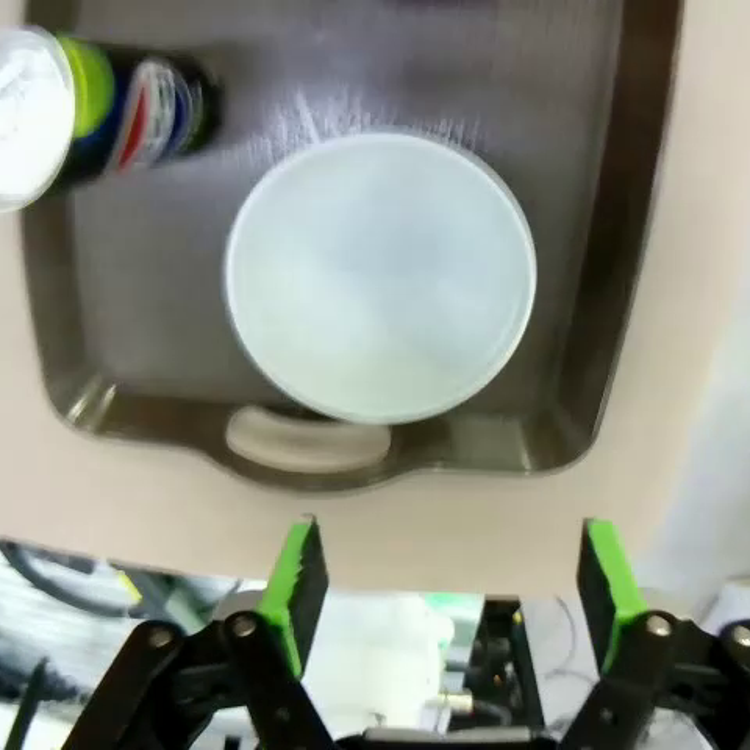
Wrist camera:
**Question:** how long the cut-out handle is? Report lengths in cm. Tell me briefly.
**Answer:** End to end, the cut-out handle spans about 8.4 cm.

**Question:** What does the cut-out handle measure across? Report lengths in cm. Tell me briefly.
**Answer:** From the image, the width of the cut-out handle is estimated at 2.7 cm.

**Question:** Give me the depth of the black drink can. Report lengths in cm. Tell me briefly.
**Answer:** The distance from the camera to the black drink can is 10.5 cm.

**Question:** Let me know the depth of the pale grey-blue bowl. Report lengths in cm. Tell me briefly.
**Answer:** The pale grey-blue bowl appears at a camera distance of 25.0 cm.

